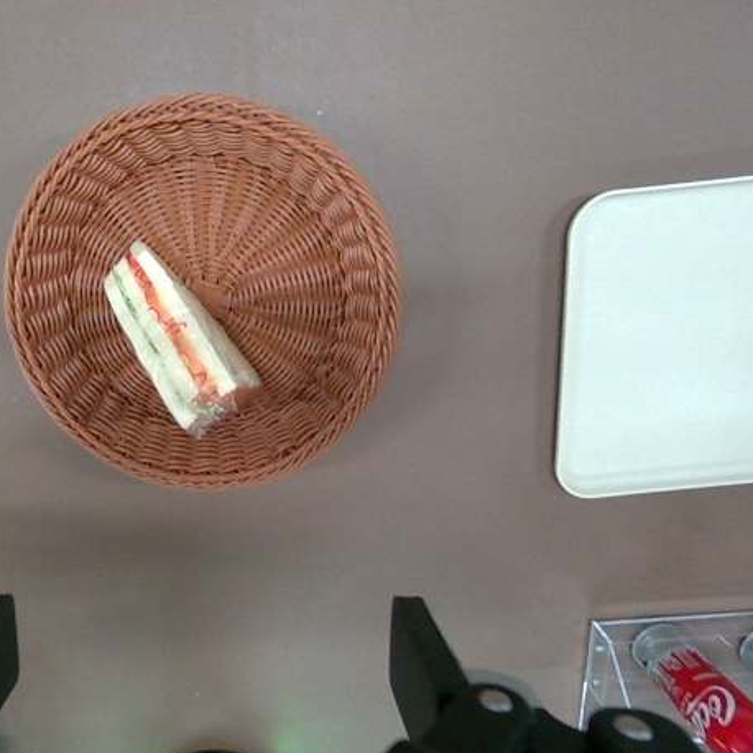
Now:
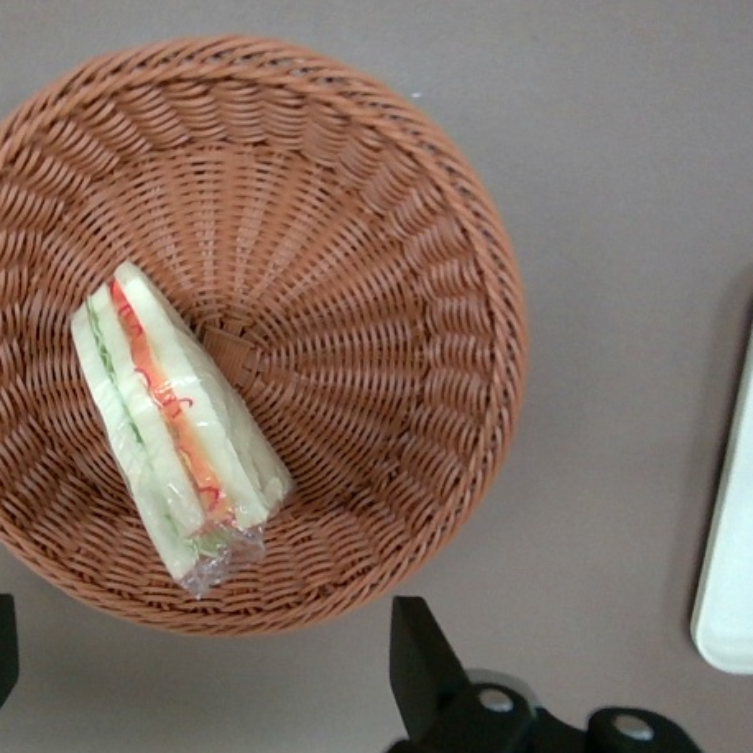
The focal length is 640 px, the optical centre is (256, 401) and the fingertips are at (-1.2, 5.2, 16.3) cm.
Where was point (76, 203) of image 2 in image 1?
[100, 204]
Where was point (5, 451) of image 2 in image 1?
[66, 375]
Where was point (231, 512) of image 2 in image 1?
[215, 385]
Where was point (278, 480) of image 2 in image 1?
[246, 373]
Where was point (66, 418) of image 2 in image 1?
[104, 351]
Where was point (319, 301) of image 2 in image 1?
[266, 256]
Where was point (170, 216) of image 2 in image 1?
[163, 208]
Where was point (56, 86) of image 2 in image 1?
[86, 133]
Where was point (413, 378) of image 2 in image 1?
[336, 304]
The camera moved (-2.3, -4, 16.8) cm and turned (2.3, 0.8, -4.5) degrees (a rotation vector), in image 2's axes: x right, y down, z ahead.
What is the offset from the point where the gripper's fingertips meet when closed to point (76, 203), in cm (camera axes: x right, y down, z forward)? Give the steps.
Same point in image 1: (100, 204)
Lens distortion: small
Without the rotation = (100, 204) rotated by (-2.3, -0.8, 4.5) degrees = (107, 219)
Shift in x = 107 - 76 = 31 px
Pixels from centre = 107 - 256 = -149 px
Depth = (focal length * move right - pixels from centre * move ahead) / shift = (640 * (-2.3) - (-149) * 16.8) / 31 = (-1472 - (-2503.2)) / 31 = 1031.2 / 31 = 33.3 cm
Right of the camera = (x - centre x) * depth / focal length = (76 - 256) * 33.3 / 640 = -9.4 cm
Down from the camera = (y - centre y) * depth / focal length = (203 - 401) * 33.3 / 640 = -10.3 cm
From the fingertips = (right, down, depth) - fingertips = (-9.4, -10.3, 33.3) - (-1.2, 5.2, 16.3) = (-8.2, -15.5, 17.0) cm
Between the fingers? no
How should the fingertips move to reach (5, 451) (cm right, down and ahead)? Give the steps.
Same point in image 1: (66, 375)
Lens distortion: small
Without the rotation = (66, 375) rotated by (-2.3, -0.8, 4.5) degrees = (58, 385)
Shift in y = 385 - 451 = -66 px
Pixels from centre = 385 - 401 = -16 px
Depth = (focal length * move down - pixels from centre * move ahead) / shift = (640 * (-4) - (-16) * 16.8) / (-66) = (-2560 - (-268.8)) / (-66) = -2291.2 / (-66) = 34.7 cm
Right of the camera = (x - centre x) * depth / focal length = (5 - 256) * 34.7 / 640 = -13.6 cm
Down from the camera = (y - centre y) * depth / focal length = (451 - 401) * 34.7 / 640 = 2.7 cm
From the fingertips = (right, down, depth) - fingertips = (-13.6, 2.7, 34.7) - (-1.2, 5.2, 16.3) = (-12.4, -2.5, 18.4) cm
Between the fingers? no
